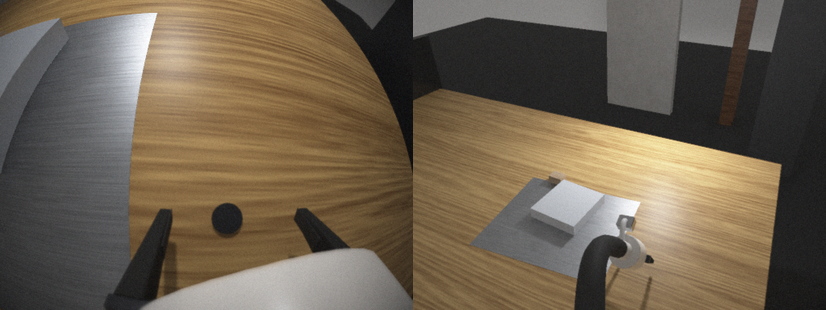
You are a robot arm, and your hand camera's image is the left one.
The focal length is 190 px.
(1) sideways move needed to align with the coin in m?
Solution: 0.005 m to the left
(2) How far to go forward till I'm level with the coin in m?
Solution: ~0.010 m
